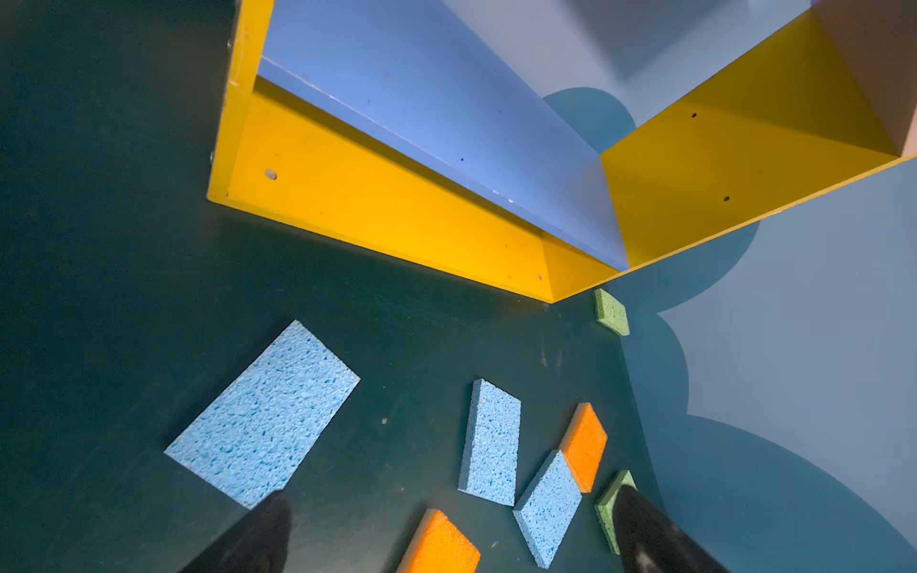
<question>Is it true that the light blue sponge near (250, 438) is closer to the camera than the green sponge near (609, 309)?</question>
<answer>Yes</answer>
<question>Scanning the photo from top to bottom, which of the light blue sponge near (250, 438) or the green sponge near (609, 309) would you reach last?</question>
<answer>The light blue sponge</answer>
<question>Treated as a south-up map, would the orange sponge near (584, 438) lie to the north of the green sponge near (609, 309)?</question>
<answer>Yes</answer>
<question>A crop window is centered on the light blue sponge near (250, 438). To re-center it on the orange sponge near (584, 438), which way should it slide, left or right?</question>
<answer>Right</answer>
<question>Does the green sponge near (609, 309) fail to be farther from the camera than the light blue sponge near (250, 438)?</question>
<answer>No</answer>
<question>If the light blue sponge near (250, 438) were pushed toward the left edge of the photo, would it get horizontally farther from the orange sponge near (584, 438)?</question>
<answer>Yes</answer>
